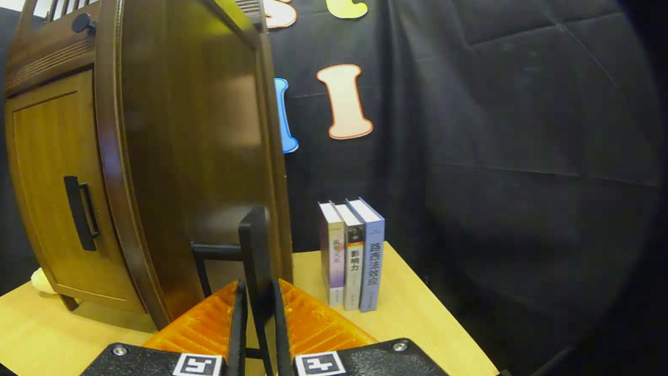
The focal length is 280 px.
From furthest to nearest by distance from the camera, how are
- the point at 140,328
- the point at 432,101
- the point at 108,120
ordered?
the point at 432,101 > the point at 140,328 > the point at 108,120

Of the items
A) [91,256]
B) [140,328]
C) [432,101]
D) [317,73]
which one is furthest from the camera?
[317,73]

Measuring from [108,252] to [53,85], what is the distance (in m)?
0.352

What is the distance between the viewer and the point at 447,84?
715 millimetres

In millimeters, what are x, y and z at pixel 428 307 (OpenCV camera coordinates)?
(233, 305, 540)

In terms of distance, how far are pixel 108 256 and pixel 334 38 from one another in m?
1.094

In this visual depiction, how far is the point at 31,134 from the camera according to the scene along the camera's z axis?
240mm

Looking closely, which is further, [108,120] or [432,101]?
[432,101]

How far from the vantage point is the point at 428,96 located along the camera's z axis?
797 mm

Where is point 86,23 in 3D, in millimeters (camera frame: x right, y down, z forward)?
(-343, -275, 197)

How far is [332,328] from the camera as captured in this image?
0.093 meters

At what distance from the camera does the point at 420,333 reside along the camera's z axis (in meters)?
0.459

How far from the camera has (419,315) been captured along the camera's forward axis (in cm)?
51.8

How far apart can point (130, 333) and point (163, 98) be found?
1.930 ft

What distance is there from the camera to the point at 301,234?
112.2cm

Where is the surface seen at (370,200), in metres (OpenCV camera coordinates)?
(0.153, 0.060, 1.105)

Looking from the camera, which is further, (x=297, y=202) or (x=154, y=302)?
(x=297, y=202)

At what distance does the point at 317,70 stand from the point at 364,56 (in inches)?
8.18

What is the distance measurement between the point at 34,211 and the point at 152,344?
1.775ft

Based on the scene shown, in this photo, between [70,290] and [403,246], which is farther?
[403,246]

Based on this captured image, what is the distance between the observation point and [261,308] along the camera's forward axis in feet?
0.372

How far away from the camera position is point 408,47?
2.793ft

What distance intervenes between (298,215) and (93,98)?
0.905 meters
